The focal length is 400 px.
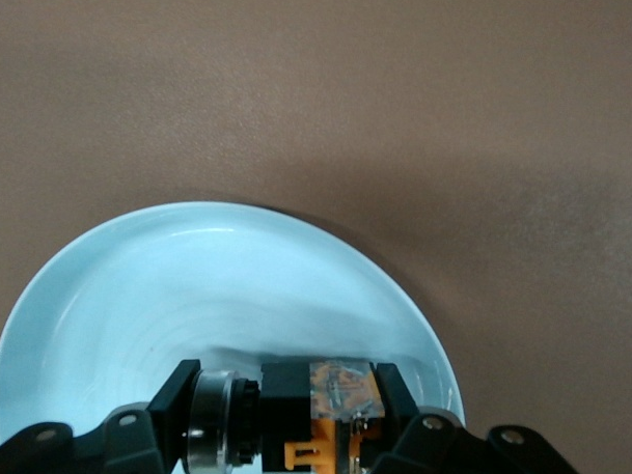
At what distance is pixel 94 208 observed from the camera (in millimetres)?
163

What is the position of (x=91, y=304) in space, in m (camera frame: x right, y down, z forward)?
(-0.091, 0.027, 0.161)

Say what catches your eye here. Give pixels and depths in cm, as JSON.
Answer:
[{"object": "orange switch", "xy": [332, 427], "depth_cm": 12.3}]

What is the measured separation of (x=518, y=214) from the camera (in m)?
0.15

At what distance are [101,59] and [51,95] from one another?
26mm

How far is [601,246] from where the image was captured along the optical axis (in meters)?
0.15

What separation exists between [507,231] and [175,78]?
0.452 feet

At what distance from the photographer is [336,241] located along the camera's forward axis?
14.1cm

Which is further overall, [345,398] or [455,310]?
[455,310]

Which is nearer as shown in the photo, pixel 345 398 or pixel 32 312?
pixel 345 398

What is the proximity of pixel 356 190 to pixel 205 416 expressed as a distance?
94mm

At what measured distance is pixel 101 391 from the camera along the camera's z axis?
0.17 metres

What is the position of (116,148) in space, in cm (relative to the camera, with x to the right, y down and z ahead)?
(-7.9, -3.5, 15.8)

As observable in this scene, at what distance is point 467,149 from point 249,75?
85mm

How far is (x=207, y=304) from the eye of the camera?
16.0cm

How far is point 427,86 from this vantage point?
0.14 metres

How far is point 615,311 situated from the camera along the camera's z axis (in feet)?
0.50
